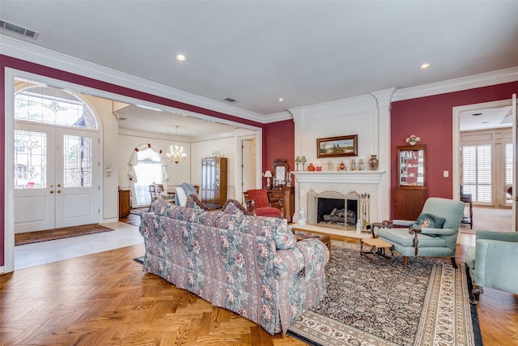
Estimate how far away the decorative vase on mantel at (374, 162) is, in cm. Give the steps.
Edges: (373, 154), (373, 170)
True size: about 32.8 cm
Size in the image = 170 - 154 = 16 px
Focal length: about 250 px
Depth = focal length * true size / size in the image = 250 * 32.8 / 16 = 512.5 cm
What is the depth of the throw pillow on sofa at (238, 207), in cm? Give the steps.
Edges: (221, 211), (252, 213)
True size: about 31.4 cm
Size in the image = sqrt((252 - 221)^2 + (213 - 211)^2) = 31 px
Depth = focal length * true size / size in the image = 250 * 31.4 / 31 = 253.2 cm
